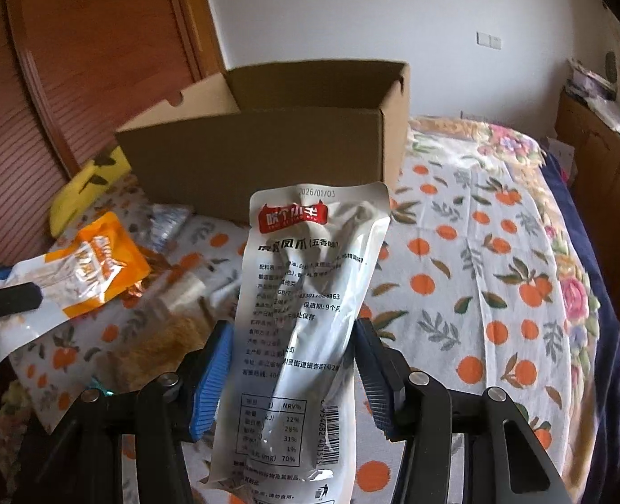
**What distance separates the point at [412, 52] from the camera (cm)?**
138.1 cm

**distance from camera to the point at [344, 384] (cm)?**
9.6 cm

**The point at [298, 110] further away than the point at [298, 454]?**
yes

**Which sits further from the lens, the point at [205, 221] or the point at [224, 69]?**
the point at [224, 69]

**how far away is the point at [390, 399] from the camera in this shot
Give it in cm.**
6.9 cm

**Determine the distance from the point at [412, 52] to the point at [224, 69]. Give it in cm.**
142.8 cm

